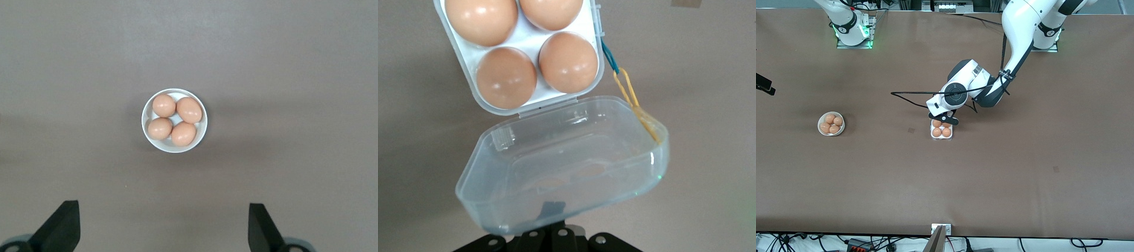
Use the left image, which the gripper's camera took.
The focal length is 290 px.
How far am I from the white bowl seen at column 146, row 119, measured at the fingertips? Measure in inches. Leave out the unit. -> 14.9
